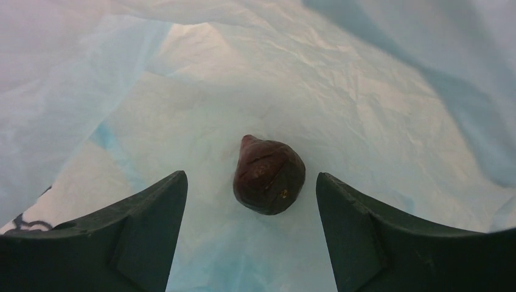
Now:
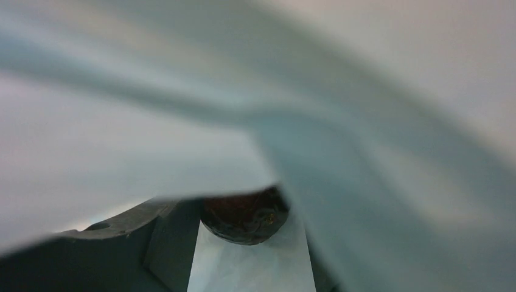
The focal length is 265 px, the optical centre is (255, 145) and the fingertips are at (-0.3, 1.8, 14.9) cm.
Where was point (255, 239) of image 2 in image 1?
[272, 208]
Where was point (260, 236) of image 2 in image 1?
[275, 207]
